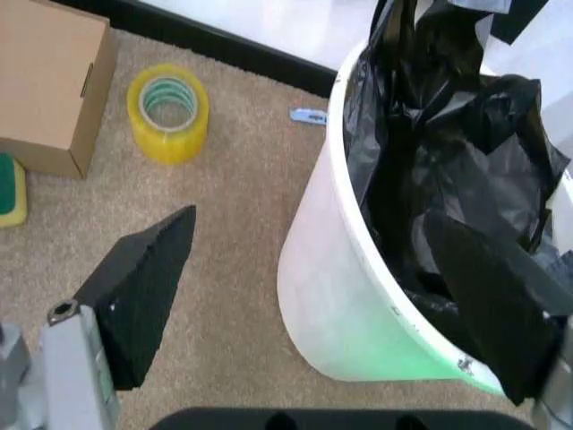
Prompt: Calculate the distance from the trash bin at column 351, row 320 to the yellow tape roll at column 164, row 82. [mm] Roughly is fine.
Response: Around 411 mm.

Prompt: From this photo, how wide is the yellow tape roll at column 164, row 82 in mm? Roughly is fine.
Response: Probably around 118 mm.

Prompt: Which sits closer to the camera, the trash bin at column 351, row 320 or the yellow tape roll at column 164, row 82, in this frame?
Response: That's the trash bin.

